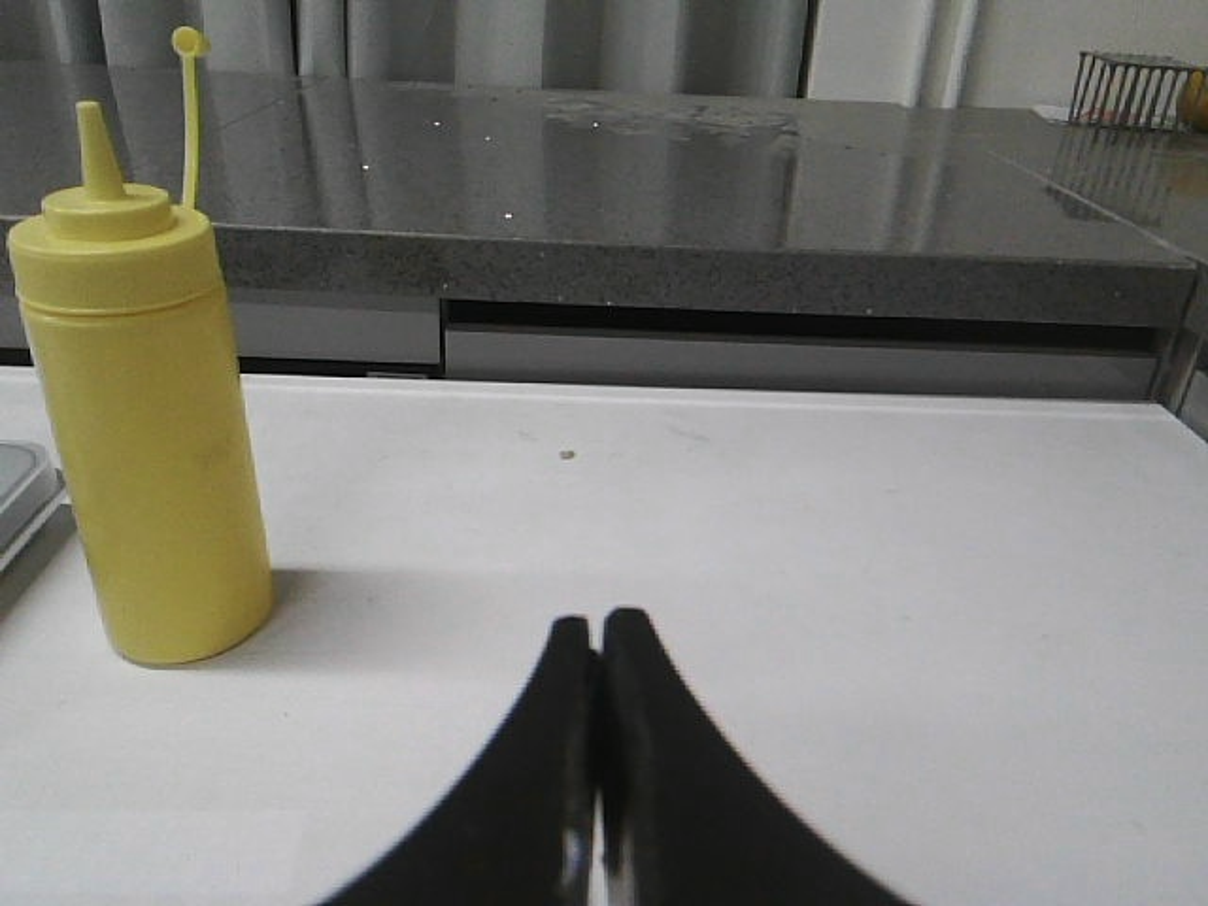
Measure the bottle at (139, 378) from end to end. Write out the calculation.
Physical size ≈ 19.8 cm
Endpoints: (80, 105), (201, 658)
Size in the image = sqrt((201 - 80)^2 + (658 - 105)^2) = 566 px
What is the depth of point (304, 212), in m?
0.570
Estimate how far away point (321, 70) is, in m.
1.086
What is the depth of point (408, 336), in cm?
58.9
